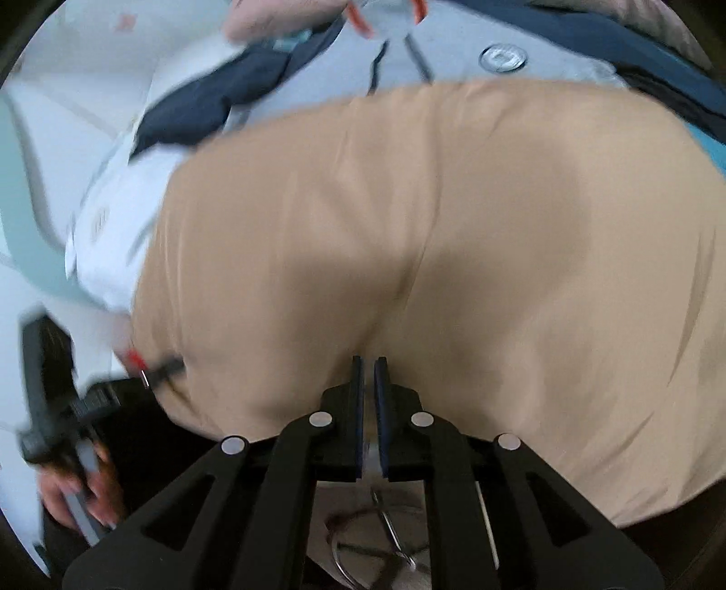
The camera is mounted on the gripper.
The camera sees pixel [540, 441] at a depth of 9.2 cm.
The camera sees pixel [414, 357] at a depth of 11.8 cm.
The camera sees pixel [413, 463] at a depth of 6.1 cm.
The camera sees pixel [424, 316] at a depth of 12.0 cm.
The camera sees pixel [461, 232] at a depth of 11.8 cm.
